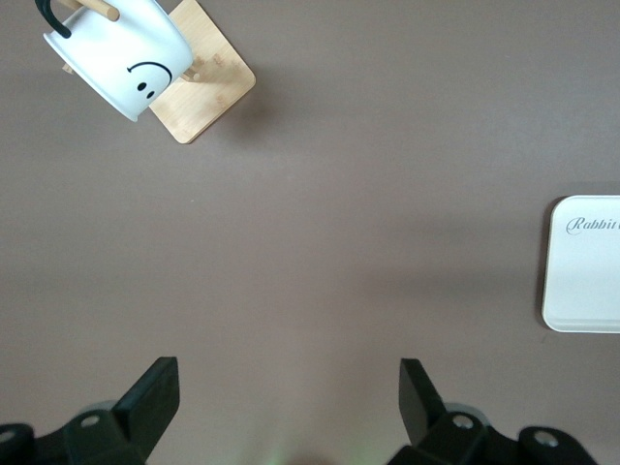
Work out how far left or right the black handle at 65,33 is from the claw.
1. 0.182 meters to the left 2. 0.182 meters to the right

1. 0.182 meters to the left

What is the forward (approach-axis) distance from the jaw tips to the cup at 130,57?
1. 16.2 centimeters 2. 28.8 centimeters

1. 16.2 centimeters

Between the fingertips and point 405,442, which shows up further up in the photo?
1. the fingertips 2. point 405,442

1. the fingertips

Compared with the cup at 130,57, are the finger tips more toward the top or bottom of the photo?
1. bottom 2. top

1. bottom

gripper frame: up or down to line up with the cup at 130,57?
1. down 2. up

2. up

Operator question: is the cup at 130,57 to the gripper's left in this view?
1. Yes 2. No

1. Yes

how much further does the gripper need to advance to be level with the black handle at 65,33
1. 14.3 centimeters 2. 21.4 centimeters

1. 14.3 centimeters

